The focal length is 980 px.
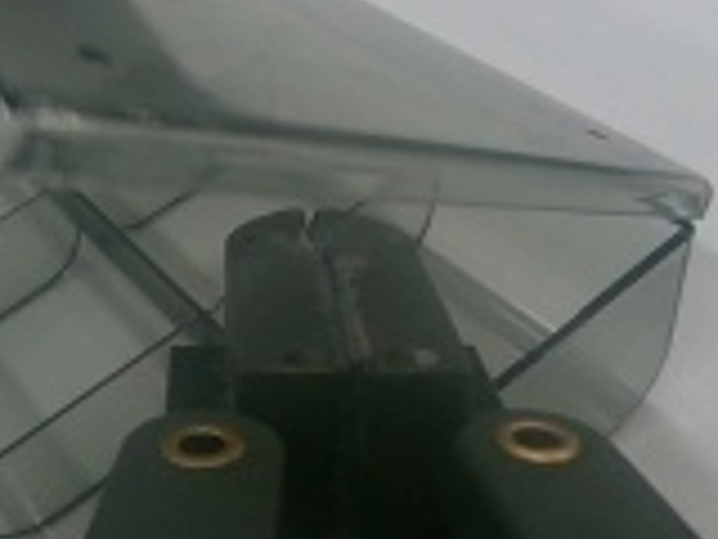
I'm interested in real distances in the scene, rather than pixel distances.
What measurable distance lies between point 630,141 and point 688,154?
0.52 inches

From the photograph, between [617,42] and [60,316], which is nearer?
[60,316]

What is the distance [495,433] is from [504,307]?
0.14 meters

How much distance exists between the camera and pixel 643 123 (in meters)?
0.24

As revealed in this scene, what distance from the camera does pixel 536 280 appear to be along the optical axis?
0.21m

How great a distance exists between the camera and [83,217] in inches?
9.65

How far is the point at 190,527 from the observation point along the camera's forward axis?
0.06 m

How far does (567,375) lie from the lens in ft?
0.52

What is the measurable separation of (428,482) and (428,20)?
22.3cm

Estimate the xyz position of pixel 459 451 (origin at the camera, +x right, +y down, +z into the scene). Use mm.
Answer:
(7, 14, 74)

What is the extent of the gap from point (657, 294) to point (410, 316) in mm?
89

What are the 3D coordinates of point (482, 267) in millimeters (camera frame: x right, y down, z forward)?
(26, 0, 218)

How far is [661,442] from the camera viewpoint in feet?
0.61

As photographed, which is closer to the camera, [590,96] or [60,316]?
[60,316]

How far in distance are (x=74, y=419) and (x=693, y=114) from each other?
0.16 m

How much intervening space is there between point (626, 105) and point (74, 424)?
15.3 cm

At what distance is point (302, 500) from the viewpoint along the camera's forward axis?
81 millimetres

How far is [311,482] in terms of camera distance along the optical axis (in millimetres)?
81

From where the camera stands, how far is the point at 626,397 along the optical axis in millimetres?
184

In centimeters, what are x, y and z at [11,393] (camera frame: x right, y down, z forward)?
(-7.7, 2.7, 20.8)
